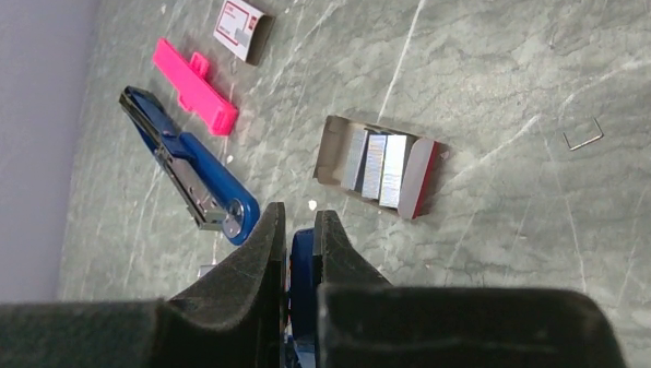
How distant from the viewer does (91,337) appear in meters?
0.03

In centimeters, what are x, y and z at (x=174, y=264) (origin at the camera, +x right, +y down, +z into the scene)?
(-13.7, 7.3, 43.2)

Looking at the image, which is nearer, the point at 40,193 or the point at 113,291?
the point at 113,291

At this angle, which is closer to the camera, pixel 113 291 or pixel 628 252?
pixel 628 252

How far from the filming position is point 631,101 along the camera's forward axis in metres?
0.16

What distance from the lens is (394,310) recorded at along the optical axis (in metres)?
0.03

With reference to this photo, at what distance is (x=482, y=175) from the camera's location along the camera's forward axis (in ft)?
0.67

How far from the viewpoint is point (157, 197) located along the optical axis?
48.0cm

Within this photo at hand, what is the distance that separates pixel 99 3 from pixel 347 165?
688 mm

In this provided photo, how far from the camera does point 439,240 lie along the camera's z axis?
21.9 cm

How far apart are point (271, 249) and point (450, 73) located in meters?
0.15

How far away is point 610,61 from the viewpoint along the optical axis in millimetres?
170

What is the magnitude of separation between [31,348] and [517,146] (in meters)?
0.19

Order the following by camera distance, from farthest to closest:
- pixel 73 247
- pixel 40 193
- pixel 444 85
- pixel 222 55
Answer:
pixel 40 193 > pixel 73 247 > pixel 222 55 > pixel 444 85

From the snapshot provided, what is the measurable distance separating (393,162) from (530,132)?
6.7cm

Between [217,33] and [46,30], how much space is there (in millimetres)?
536

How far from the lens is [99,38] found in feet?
2.40

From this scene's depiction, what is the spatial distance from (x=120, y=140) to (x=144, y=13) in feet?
0.53

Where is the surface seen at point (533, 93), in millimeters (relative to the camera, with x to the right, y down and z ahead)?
(85, -37, 191)

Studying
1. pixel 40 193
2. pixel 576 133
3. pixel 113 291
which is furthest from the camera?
pixel 40 193

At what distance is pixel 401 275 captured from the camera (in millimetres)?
234

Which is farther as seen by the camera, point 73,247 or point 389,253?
point 73,247

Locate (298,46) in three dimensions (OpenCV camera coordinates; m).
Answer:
(-0.018, -0.094, 0.319)
